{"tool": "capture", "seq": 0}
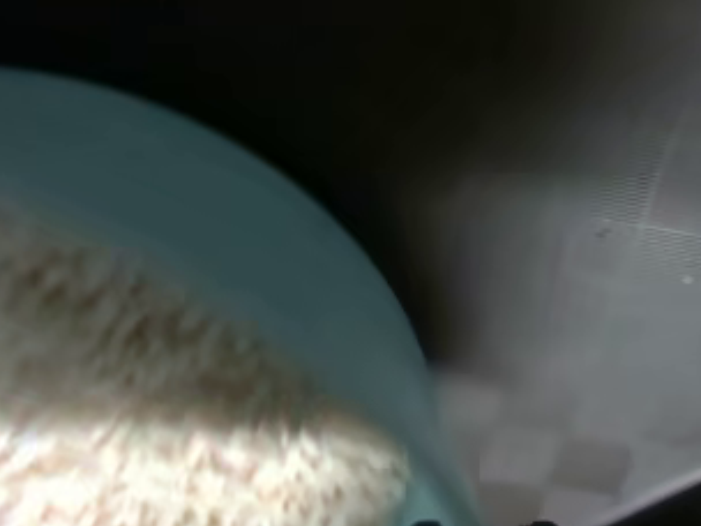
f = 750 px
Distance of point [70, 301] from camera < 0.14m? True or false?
true
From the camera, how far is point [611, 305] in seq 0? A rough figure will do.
0.10m
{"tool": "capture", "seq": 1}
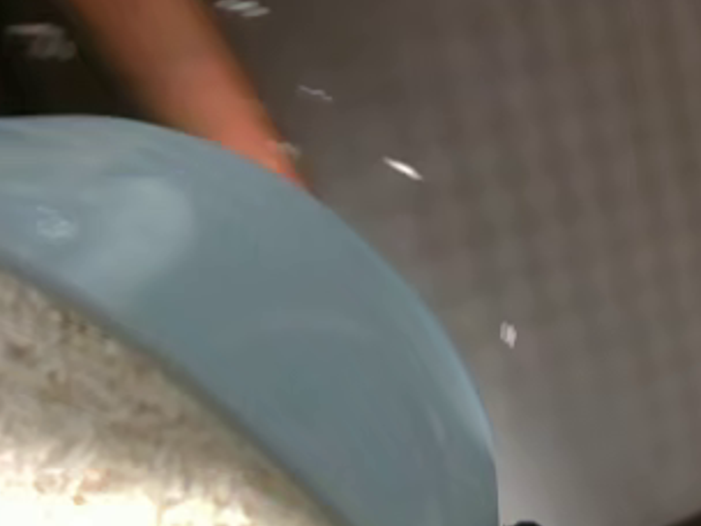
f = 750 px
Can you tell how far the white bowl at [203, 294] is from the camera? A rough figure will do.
0.07m
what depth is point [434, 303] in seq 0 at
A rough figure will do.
0.10m
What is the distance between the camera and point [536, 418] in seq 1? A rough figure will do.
0.27m
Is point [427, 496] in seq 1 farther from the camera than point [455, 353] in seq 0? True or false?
false
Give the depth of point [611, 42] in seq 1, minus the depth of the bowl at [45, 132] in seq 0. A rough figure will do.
0.17m
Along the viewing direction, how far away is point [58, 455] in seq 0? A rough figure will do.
0.11m
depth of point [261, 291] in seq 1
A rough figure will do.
0.08m
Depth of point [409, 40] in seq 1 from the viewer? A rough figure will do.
0.25m
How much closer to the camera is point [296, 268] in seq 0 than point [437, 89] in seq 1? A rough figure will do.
0.15m
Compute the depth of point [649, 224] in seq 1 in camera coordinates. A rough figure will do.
0.27m
